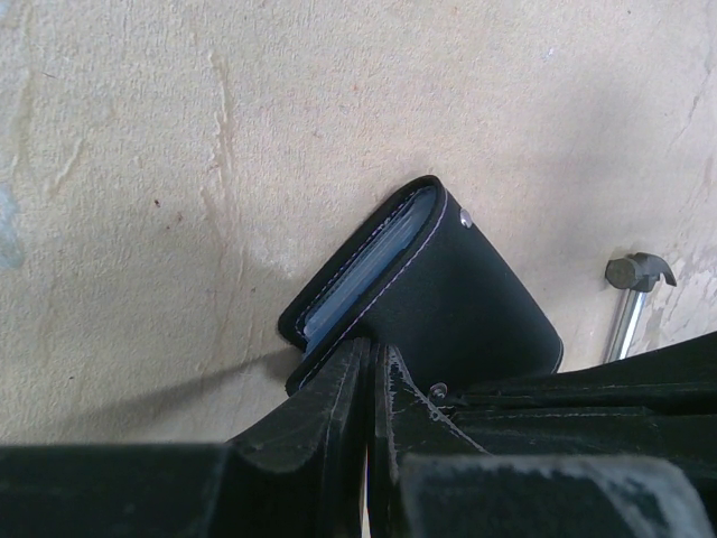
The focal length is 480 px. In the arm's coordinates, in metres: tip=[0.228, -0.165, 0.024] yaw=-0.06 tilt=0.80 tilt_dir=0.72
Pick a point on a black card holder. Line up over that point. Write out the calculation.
Black card holder: at (416, 288)
Going straight down, the gripper lands at: (335, 329)
Error right in the picture: about 0.025 m
Error up in the picture: about 0.013 m
Picture right, in the arm's axes = (cos(yaw), sin(yaw)) = (cos(-0.06), sin(-0.06)) = (0.998, -0.060)
Picture up, in the arm's axes = (-sin(yaw), cos(yaw)) = (0.060, 0.998)
Move = error right * picture right + error up * picture up = 0.025 * (0.998, -0.060) + 0.013 * (0.060, 0.998) = (0.026, 0.011) m
New position = tip + move = (0.228, -0.165) + (0.026, 0.011) = (0.254, -0.154) m
Distance to move = sqrt(0.026^2 + 0.011^2) = 0.028 m
Lined up before the move (within 0.02 m)? 0.028 >= 0.02, so no
